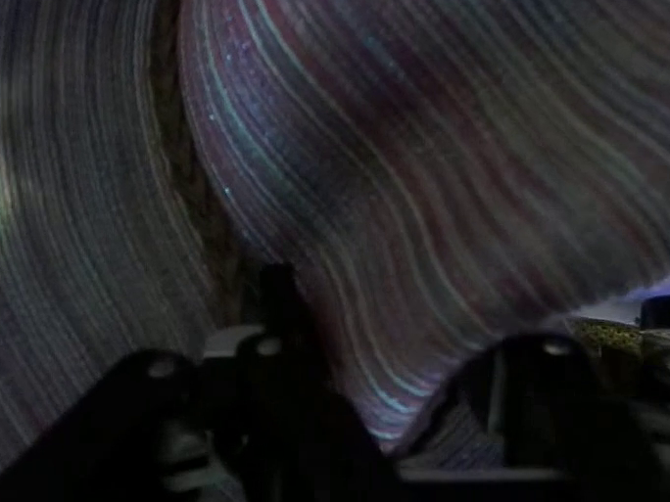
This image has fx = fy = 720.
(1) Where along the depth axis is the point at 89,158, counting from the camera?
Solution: Around 16.4 centimeters.
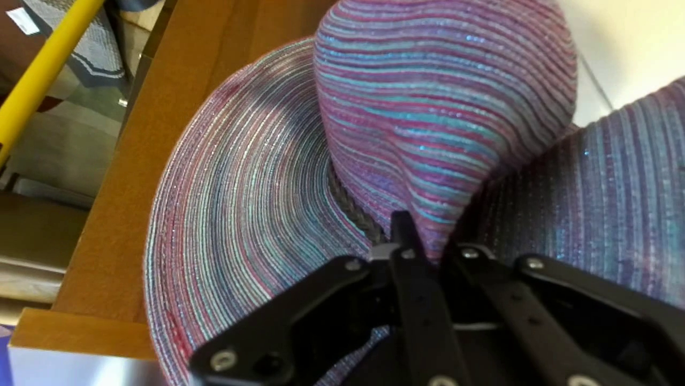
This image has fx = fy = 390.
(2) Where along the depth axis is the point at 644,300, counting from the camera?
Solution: Around 10.2 centimeters.
